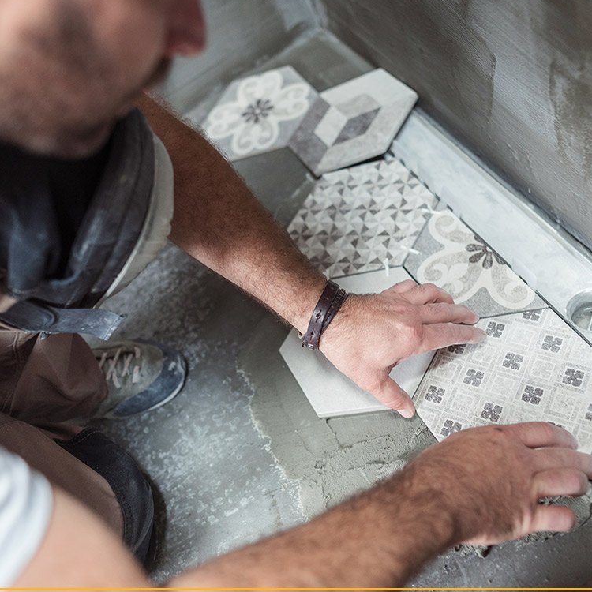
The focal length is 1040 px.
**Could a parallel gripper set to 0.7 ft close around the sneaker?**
Yes.

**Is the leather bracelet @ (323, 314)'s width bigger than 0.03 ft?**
Yes.

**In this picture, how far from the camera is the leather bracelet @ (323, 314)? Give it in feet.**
3.8 ft.

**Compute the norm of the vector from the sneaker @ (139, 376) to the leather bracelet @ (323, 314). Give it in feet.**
1.0 ft.

